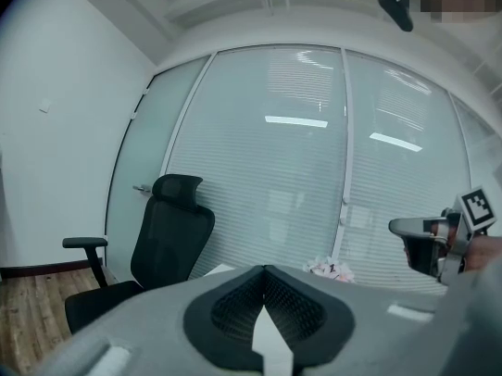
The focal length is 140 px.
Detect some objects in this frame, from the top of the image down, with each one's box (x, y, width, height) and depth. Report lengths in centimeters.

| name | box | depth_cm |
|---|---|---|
| black office chair | [63, 174, 152, 159] | 61.1 |
| white crumpled floral item | [303, 257, 52, 25] | 36.9 |

